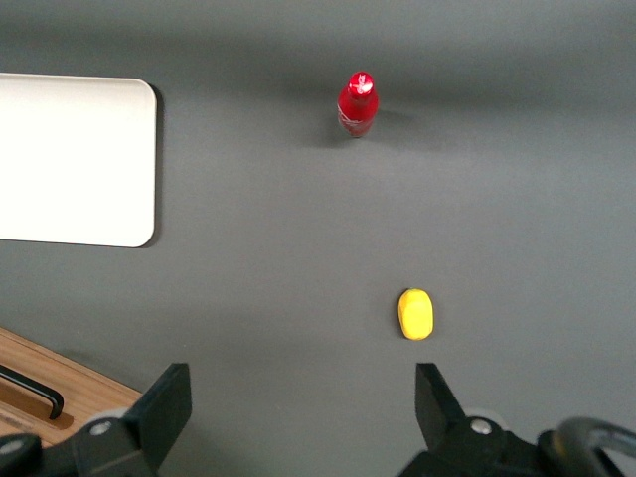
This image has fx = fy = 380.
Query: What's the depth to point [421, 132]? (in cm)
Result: 59.4 cm.
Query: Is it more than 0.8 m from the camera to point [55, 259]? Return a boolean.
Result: False
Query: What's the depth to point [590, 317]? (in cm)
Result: 60.8 cm.
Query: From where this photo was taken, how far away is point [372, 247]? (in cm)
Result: 61.2 cm.
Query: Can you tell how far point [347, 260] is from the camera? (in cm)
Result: 61.6 cm.
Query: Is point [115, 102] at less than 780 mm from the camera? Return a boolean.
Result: True
